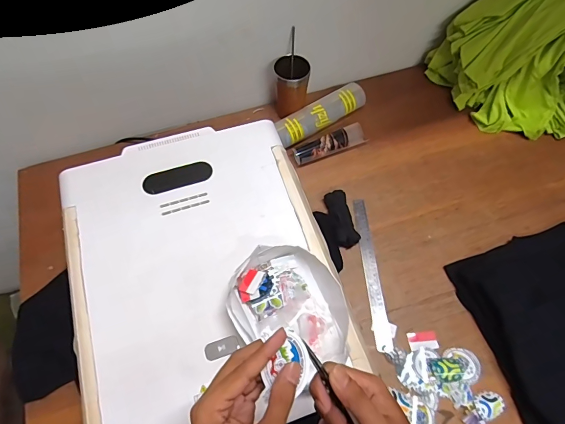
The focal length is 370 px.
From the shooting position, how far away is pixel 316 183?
85.2 centimetres

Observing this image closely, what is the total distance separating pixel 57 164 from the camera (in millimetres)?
895

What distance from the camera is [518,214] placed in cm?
84.2

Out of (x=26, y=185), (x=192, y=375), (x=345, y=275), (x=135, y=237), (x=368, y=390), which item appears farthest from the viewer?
(x=26, y=185)

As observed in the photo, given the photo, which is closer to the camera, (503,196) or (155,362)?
(155,362)

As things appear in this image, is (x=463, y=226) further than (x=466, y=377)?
Yes

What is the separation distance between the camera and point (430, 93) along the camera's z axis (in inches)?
39.63

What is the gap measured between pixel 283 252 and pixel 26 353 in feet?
1.726

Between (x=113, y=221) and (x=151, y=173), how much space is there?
10.7 cm

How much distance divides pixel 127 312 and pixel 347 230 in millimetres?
451

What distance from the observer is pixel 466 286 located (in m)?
0.718

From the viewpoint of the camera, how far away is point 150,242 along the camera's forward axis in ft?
1.982

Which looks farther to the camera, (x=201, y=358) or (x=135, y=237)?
(x=135, y=237)

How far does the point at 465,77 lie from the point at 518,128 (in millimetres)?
190

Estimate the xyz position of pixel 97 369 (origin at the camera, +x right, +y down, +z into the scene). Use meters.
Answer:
(-0.262, 0.224, 0.519)

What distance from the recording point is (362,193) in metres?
0.845

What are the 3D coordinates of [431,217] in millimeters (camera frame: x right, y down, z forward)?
(336, 13, 826)

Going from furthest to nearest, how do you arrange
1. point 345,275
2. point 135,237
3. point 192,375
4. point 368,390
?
point 345,275 → point 135,237 → point 192,375 → point 368,390

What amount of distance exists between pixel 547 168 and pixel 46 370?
3.850ft

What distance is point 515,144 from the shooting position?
0.914 meters

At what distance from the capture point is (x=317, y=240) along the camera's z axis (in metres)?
0.618

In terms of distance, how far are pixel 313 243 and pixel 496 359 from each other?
421 mm

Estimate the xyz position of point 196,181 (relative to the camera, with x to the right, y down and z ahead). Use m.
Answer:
(-0.155, -0.055, 0.656)
